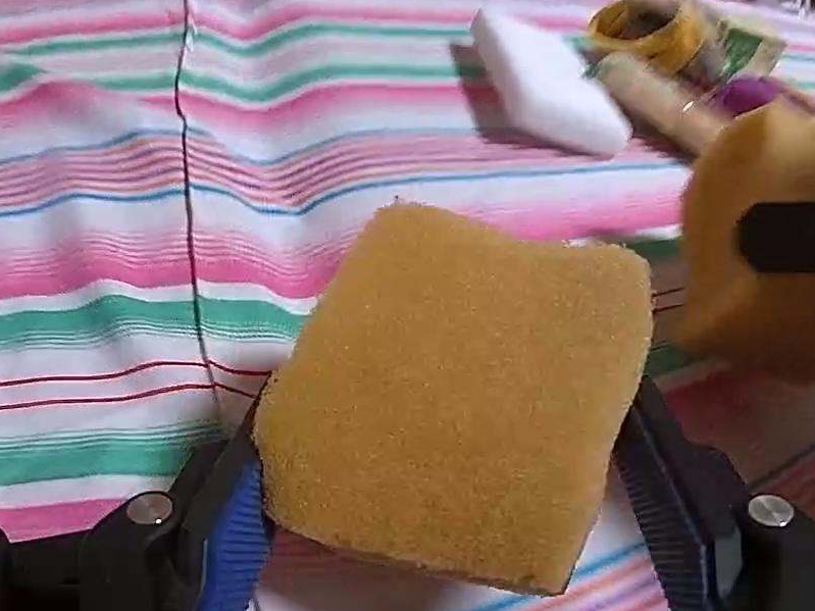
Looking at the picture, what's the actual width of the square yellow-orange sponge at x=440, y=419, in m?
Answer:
Just about 0.060 metres.
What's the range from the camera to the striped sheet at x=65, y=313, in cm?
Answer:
Its depth is about 16.0 centimetres.
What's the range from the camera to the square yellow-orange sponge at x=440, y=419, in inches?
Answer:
Somewhere near 4.1 inches.
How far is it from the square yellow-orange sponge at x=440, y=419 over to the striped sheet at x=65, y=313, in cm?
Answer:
I'd say 12.7 centimetres.
